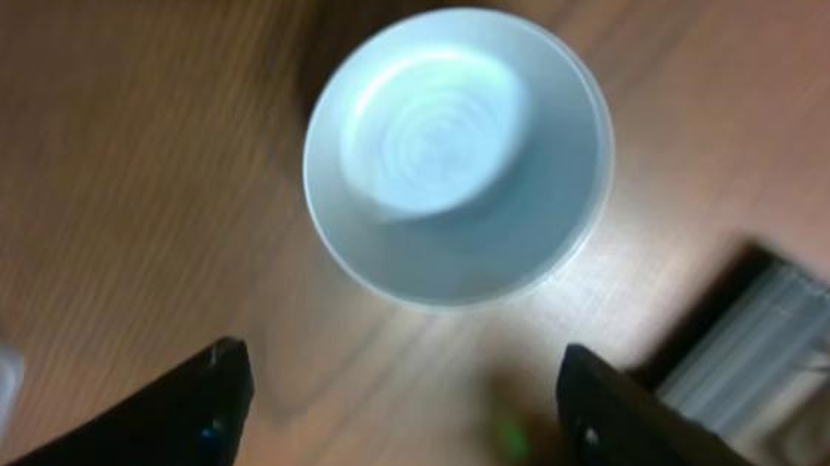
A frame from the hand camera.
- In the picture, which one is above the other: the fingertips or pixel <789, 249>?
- In the picture, pixel <789, 249> is above the fingertips.
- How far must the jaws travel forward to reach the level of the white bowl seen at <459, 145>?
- I'd say 15.1 cm.
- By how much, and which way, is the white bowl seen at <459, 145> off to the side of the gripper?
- 2.8 cm right, approximately.
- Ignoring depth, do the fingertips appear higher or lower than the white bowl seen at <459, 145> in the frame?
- The fingertips are lower in the frame.
